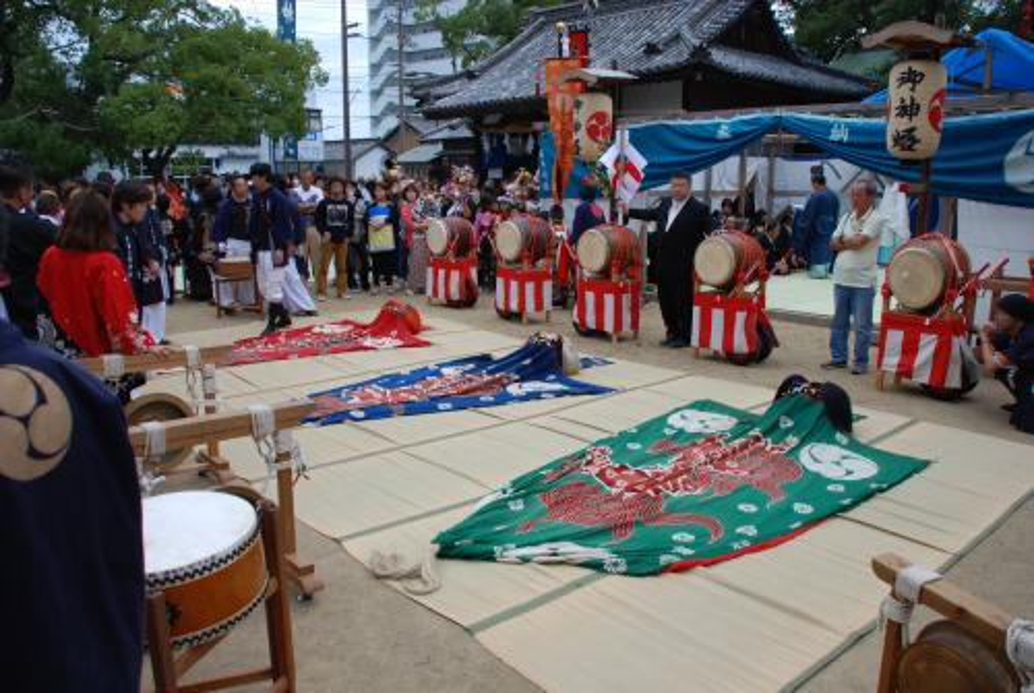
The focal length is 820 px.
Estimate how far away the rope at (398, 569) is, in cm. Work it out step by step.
Edges: (366, 567), (436, 567)
Real span ≈ 26.5 cm
Apparent span = 436 - 366 = 70 px
Distance = focal length × real span / apparent span = 820 × 26.5 / 70 = 310.4 cm
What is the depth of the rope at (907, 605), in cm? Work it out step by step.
Edges: (938, 572), (903, 639)
Real span ≈ 16.2 cm
Apparent span = √((938 - 903)² + (639 - 572)²) = 76 px
Distance = focal length × real span / apparent span = 820 × 16.2 / 76 = 174.8 cm
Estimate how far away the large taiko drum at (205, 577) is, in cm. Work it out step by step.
Edges: (199, 490), (199, 644)
Real span ≈ 36.6 cm
Apparent span = 644 - 490 = 154 px
Distance = focal length × real span / apparent span = 820 × 36.6 / 154 = 194.9 cm
